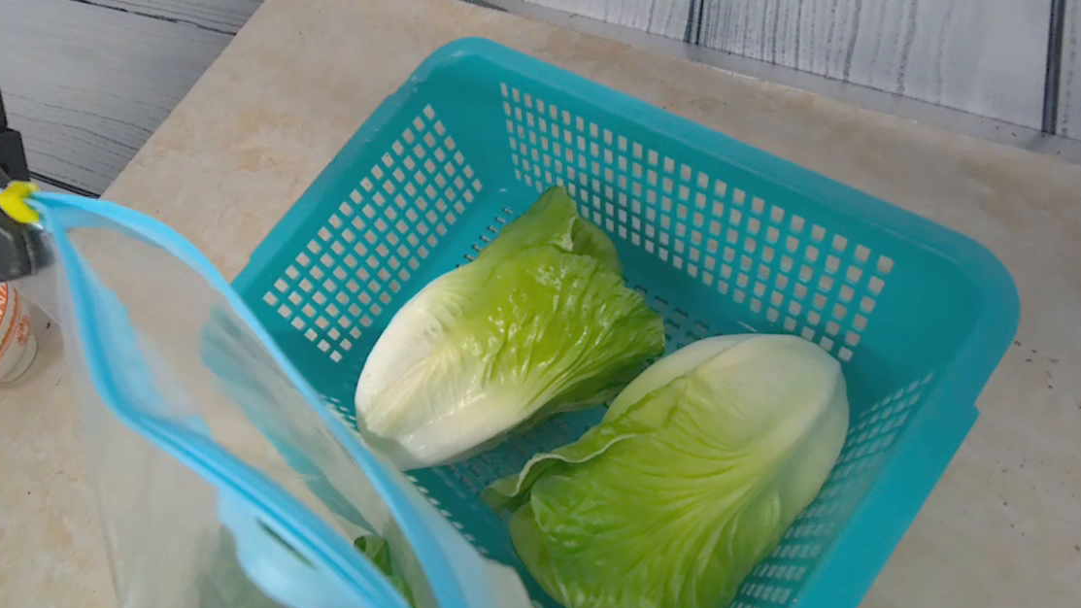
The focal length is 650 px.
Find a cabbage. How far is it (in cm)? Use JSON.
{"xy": [655, 508], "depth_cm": 26.0}
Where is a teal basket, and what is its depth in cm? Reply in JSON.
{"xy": [758, 245], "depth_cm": 33.5}
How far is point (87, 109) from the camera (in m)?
0.669
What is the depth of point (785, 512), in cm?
26.8
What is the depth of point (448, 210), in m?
0.461
